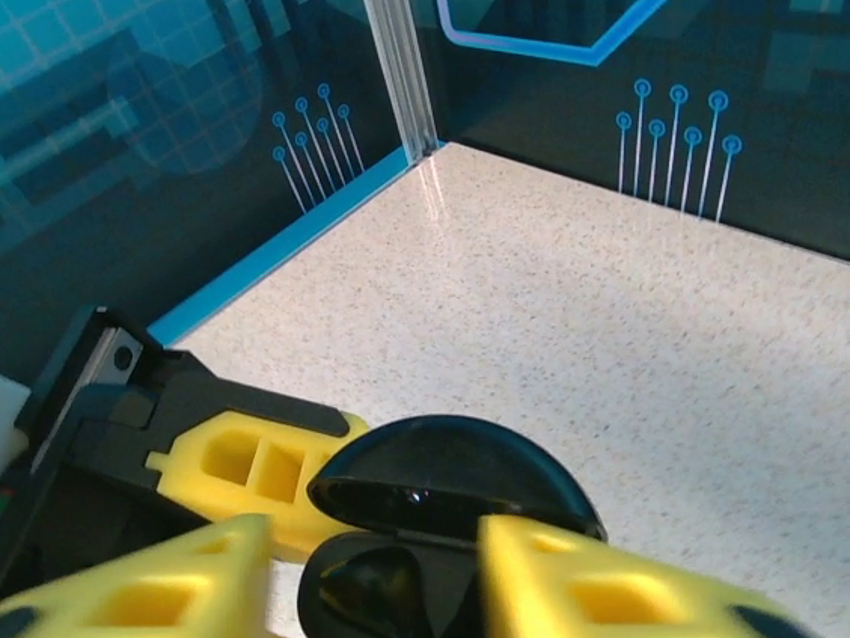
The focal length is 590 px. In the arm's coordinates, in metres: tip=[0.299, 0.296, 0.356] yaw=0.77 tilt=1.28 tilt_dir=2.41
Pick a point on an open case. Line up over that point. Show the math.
Open case: at (446, 484)
Going straight down, the gripper lands at: (384, 556)
Gap right in the picture ≈ 0.012 m
Gap up in the picture ≈ 0.005 m
Picture right, in the arm's axes = (cos(yaw), sin(yaw)) = (cos(0.77), sin(0.77)) = (0.718, 0.696)
Picture up, in the arm's axes = (-sin(yaw), cos(yaw)) = (-0.696, 0.718)
Move = gap right · picture right + gap up · picture up = 0.012 · (0.718, 0.696) + 0.005 · (-0.696, 0.718) = (0.005, 0.012) m
Target = tip + move = (0.299, 0.296) + (0.005, 0.012) = (0.304, 0.308) m
Distance to move = √(0.005² + 0.012²) = 0.013 m
Lined up before moving (within 0.02 m)? 0.013 < 0.02, so yes
